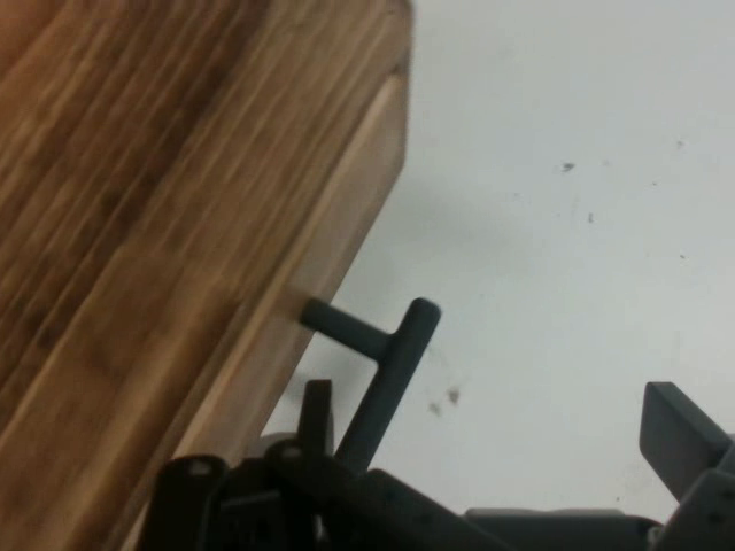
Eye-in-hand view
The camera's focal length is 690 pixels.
**Of the spot at pixel (303, 132) and the spot at pixel (486, 479), which is a longer way from the camera?
A. the spot at pixel (303, 132)
B. the spot at pixel (486, 479)**
B. the spot at pixel (486, 479)

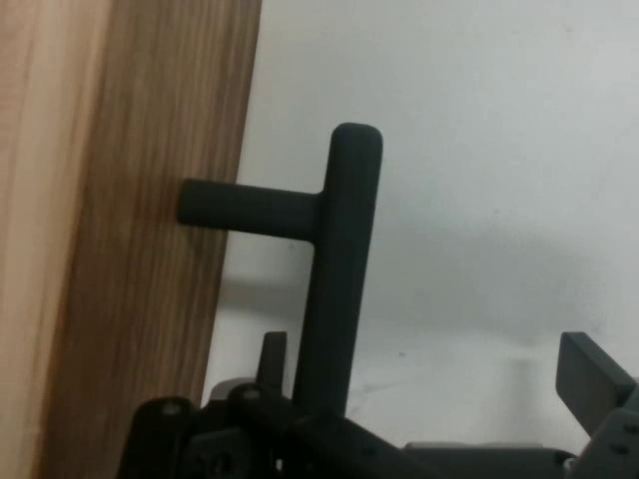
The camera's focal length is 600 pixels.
**Of the spot at pixel (215, 206) and the spot at pixel (496, 119), which is a longer way from the camera?
A. the spot at pixel (215, 206)
B. the spot at pixel (496, 119)**
B. the spot at pixel (496, 119)

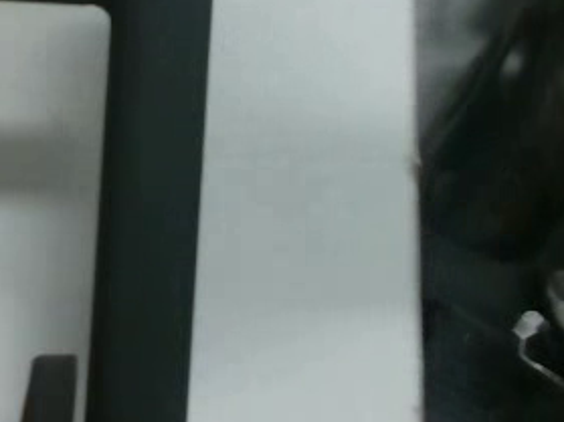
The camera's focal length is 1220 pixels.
**Of the spot at pixel (449, 350) and the spot at pixel (310, 150), which is a longer way from the camera?
A. the spot at pixel (449, 350)
B. the spot at pixel (310, 150)**
A. the spot at pixel (449, 350)

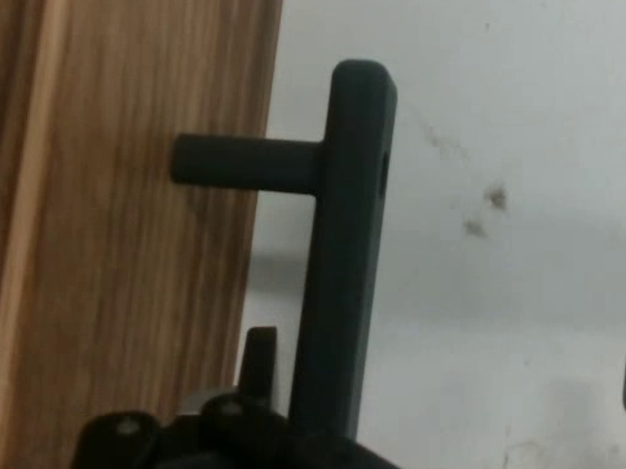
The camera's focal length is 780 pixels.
**Of the spot at pixel (150, 445) and the spot at pixel (325, 198), which is a longer way from the camera?
A. the spot at pixel (150, 445)
B. the spot at pixel (325, 198)**
B. the spot at pixel (325, 198)

